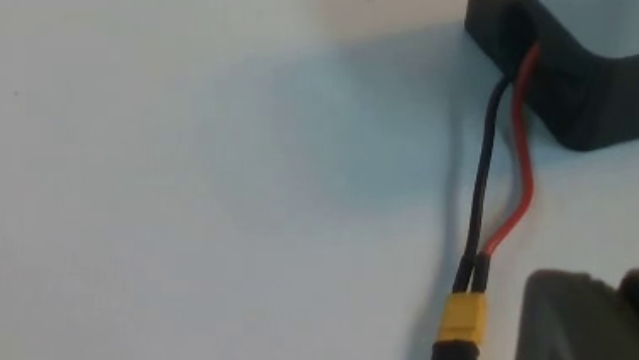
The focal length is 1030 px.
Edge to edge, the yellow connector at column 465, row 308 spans 1.0 cm.
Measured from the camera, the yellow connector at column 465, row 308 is 26.2 cm away.
